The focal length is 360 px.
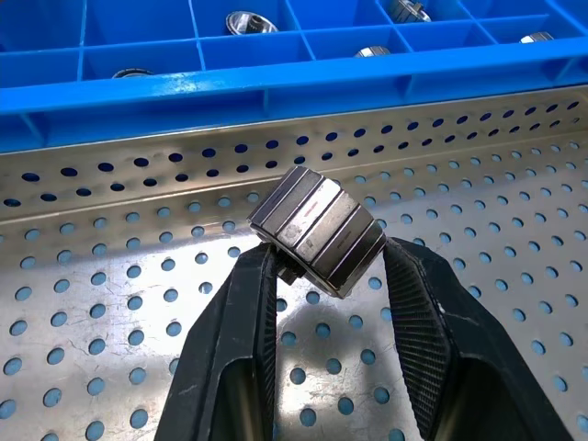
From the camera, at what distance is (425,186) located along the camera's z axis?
0.195m

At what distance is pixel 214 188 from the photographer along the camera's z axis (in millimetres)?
183

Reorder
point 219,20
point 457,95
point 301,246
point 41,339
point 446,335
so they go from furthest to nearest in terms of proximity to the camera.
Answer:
point 219,20
point 457,95
point 41,339
point 301,246
point 446,335

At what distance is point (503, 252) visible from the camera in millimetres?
177

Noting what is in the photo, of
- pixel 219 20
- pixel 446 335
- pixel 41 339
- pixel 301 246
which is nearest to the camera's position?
pixel 446 335

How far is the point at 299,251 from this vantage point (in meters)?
0.088

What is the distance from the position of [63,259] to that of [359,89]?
0.154 meters

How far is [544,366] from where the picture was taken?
0.150 meters

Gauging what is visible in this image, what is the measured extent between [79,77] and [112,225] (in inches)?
2.60

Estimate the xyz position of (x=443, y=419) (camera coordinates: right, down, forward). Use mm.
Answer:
(29, 35, 65)

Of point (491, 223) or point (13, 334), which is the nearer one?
point (13, 334)

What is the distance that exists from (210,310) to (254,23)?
19.2cm

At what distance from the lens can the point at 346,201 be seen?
0.304 ft

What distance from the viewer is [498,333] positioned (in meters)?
0.062

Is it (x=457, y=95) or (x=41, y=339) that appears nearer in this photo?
(x=41, y=339)

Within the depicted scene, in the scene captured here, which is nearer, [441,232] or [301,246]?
[301,246]

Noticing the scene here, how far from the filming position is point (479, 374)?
0.058 meters

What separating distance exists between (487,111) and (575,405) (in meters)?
0.141

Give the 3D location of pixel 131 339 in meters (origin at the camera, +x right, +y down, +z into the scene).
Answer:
(-0.060, 0.045, 0.142)

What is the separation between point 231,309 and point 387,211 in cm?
13.4

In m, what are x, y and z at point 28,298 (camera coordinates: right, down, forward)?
(-0.105, 0.030, 0.148)

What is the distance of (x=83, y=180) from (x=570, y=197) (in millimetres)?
250

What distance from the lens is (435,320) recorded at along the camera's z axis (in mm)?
66
